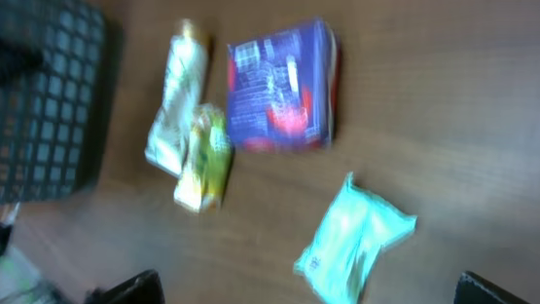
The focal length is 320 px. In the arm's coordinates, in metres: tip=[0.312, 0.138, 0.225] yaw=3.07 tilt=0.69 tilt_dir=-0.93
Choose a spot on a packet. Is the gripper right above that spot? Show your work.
Packet: pixel (364, 225)
Spot straight below the gripper: (425, 225)
Gap right in the picture: about -0.051 m
Gap up in the picture: about 0.000 m
Picture right, in the arm's axes = (cos(yaw), sin(yaw)) = (cos(3.07), sin(3.07)) = (-0.997, 0.072)
Picture up, in the arm's axes = (-sin(yaw), cos(yaw)) = (-0.072, -0.997)
Move = gap right * picture right + gap up * picture up = -0.051 * (-0.997, 0.072) + 0.000 * (-0.072, -0.997) = (0.051, -0.004) m
New position = tip + move = (0.312, 0.138) + (0.051, -0.004) = (0.363, 0.134) m
Length of the move = sqrt(0.051^2 + (-0.004)^2) = 0.051 m
Lined up (within 0.02 m)? 0.051 >= 0.02, so no
